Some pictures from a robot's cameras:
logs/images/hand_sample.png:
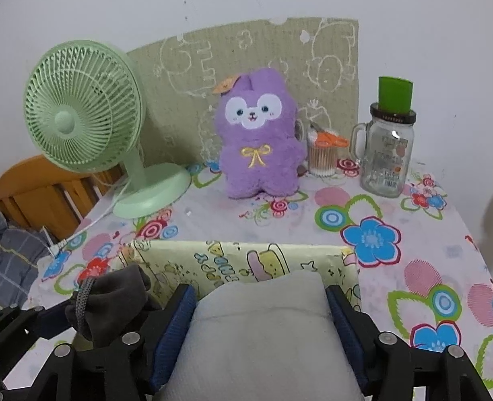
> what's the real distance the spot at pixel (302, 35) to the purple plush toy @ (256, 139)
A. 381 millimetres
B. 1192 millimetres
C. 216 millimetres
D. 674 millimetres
C.
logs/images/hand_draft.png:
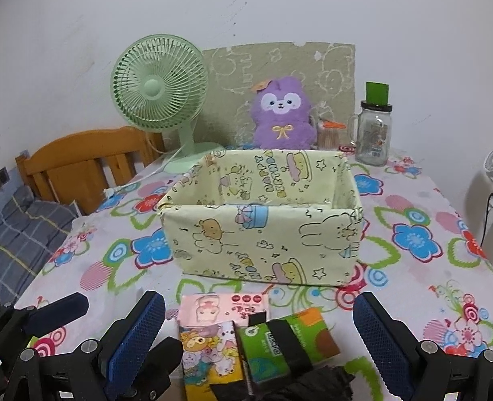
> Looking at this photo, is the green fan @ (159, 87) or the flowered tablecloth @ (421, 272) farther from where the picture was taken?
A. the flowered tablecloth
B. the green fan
B.
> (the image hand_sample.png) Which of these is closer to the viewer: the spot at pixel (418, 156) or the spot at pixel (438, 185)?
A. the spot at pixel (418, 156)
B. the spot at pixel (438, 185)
B.
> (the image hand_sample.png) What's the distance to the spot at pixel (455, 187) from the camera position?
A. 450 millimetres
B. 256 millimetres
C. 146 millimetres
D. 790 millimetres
A.
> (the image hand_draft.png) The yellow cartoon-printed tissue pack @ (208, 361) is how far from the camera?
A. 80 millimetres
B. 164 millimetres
B.
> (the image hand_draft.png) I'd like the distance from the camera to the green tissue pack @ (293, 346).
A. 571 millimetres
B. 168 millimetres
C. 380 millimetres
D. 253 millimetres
B.
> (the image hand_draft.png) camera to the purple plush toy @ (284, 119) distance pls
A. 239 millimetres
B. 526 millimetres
B.
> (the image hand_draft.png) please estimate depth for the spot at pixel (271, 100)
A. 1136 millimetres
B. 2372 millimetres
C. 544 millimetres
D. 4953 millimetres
C.
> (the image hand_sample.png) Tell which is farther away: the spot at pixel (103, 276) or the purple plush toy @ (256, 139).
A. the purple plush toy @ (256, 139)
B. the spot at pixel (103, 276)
A.
